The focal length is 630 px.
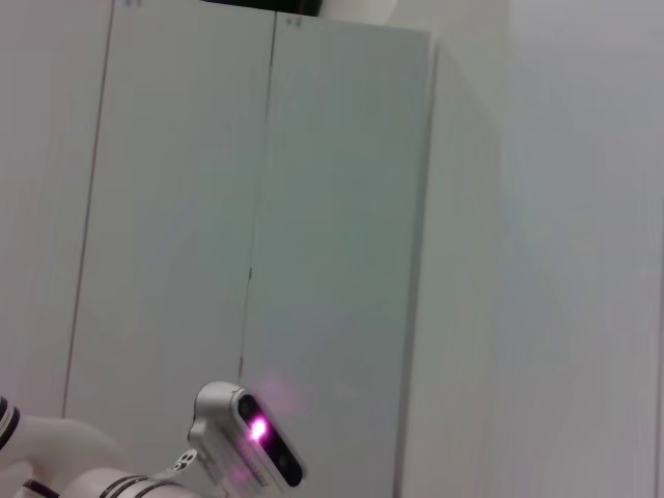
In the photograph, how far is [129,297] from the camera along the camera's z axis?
120.1 cm

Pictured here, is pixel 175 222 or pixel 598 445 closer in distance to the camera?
pixel 598 445

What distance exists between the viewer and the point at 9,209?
1.17 m

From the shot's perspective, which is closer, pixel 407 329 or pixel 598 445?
pixel 598 445

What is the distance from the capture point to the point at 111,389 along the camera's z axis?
3.912ft

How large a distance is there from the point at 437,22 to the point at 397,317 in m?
0.58

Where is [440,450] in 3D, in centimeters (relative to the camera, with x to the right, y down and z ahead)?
(16.8, 33.2, 105.0)

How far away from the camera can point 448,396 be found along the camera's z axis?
40.48 inches

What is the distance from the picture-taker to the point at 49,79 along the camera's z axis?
1.18 meters

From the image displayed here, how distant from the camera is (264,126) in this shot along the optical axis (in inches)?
48.72

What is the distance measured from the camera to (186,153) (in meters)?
1.22

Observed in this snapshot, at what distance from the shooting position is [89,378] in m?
1.19

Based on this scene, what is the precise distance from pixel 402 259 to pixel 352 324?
16.3 cm

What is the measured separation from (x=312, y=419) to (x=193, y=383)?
24.2 centimetres

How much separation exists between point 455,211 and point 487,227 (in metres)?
0.14

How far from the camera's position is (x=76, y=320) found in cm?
118.8

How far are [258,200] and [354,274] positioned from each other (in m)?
0.24

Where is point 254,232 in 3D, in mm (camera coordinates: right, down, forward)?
(-166, -35, 1230)

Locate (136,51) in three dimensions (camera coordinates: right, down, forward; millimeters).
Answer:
(-386, -380, 1206)

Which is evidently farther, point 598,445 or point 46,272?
point 46,272
